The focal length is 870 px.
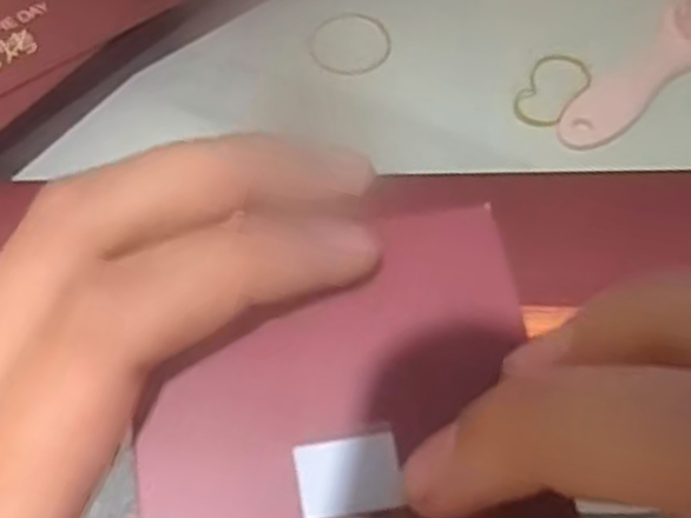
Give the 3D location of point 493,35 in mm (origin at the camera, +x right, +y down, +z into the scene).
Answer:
(82, -124, 482)

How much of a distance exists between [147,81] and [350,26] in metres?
0.117

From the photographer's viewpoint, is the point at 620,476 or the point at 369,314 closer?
the point at 620,476

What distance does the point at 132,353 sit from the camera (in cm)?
11.1

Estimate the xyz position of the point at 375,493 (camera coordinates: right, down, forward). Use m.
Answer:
(0.004, 0.032, 0.120)

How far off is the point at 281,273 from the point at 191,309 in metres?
0.013

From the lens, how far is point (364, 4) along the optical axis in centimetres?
49.4

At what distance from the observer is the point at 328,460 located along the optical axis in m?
0.121

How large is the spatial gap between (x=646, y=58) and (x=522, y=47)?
0.064m

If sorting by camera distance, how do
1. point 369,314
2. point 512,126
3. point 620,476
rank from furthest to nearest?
point 512,126 → point 369,314 → point 620,476

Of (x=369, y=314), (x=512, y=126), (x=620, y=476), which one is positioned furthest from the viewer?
(x=512, y=126)

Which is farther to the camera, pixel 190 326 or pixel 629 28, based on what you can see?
pixel 629 28

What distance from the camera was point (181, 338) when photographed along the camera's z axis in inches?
4.52

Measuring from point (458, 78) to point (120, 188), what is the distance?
0.369m

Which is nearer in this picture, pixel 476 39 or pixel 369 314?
pixel 369 314

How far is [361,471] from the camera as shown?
0.121 m

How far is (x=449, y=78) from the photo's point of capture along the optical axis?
468 millimetres

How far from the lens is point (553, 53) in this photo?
0.474 meters

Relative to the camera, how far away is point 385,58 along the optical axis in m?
0.477

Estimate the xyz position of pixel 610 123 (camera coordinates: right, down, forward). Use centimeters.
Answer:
(13.4, -6.9, 44.7)

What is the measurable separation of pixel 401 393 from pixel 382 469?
0.011 metres

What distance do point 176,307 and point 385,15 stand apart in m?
0.407

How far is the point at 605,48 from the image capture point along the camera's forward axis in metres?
0.472
